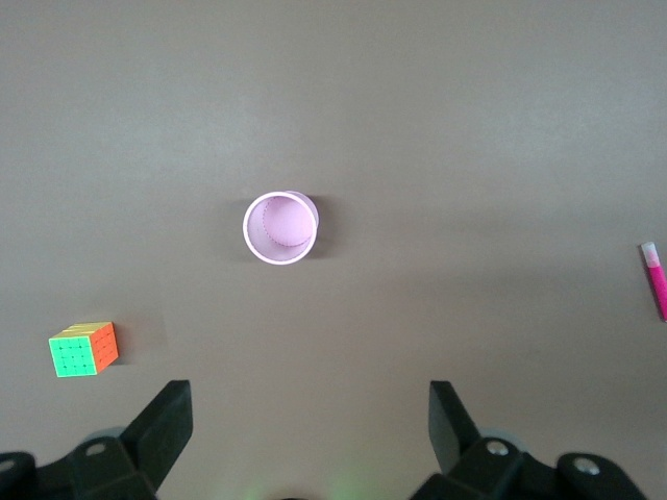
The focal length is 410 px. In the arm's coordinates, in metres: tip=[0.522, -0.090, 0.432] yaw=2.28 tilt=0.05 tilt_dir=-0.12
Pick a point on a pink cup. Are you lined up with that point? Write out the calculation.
Pink cup: pixel (281, 221)
Where the gripper would land: (340, 260)
Offset right in the image ≈ -0.083 m
Offset up in the image ≈ 0.060 m
Image right, in the arm's axes = (cos(yaw), sin(yaw)) = (cos(2.28), sin(2.28)) = (-0.651, 0.759)
Image up, in the arm's axes = (-sin(yaw), cos(yaw)) = (-0.759, -0.651)
Move = offset right × image right + offset up × image up = -0.083 × (-0.651, 0.759) + 0.060 × (-0.759, -0.651) = (0.008, -0.102) m
Target = tip + move = (0.522, -0.090) + (0.008, -0.102) = (0.530, -0.192) m
Distance to move = √(0.008² + (-0.102)²) = 0.102 m
Lined up (within 0.02 m)? 0.102 ≥ 0.02, so no
